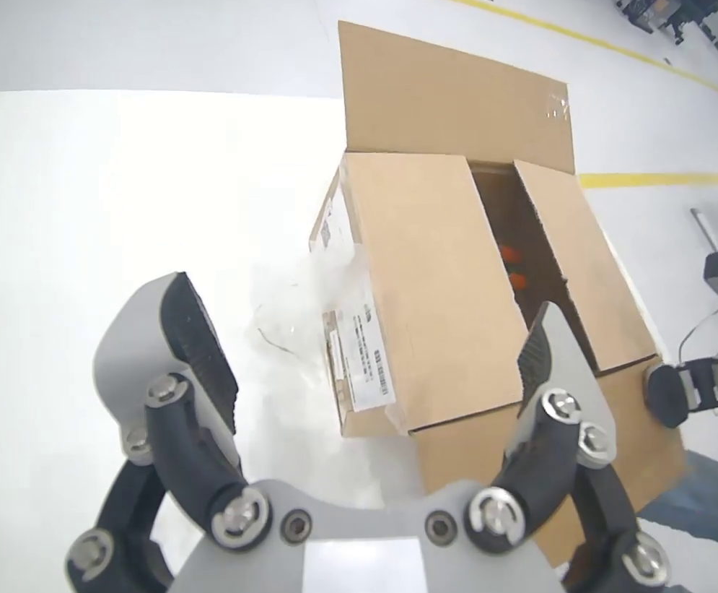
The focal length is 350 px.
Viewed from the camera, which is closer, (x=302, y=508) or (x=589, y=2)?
(x=302, y=508)

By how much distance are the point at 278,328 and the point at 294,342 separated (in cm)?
2.3

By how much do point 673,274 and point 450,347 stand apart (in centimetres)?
238.8

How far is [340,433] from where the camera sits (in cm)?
36.3

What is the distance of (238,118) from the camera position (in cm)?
46.1

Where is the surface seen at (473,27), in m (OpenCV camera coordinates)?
(0.727, -1.709, 2.054)

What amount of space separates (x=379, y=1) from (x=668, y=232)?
2.23m

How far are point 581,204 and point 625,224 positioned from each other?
1.99m

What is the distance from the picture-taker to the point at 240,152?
444 millimetres

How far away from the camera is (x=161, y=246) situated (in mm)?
373

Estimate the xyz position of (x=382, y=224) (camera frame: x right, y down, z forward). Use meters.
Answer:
(0.018, -0.056, 0.269)

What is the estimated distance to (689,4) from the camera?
3.32 meters

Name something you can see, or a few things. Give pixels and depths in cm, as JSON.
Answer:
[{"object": "label", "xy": [359, 359], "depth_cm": 28.9}]

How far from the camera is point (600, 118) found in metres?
2.22

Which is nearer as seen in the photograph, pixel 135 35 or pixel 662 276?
pixel 135 35

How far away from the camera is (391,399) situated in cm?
23.8

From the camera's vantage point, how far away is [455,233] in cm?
28.7

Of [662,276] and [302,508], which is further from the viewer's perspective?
[662,276]
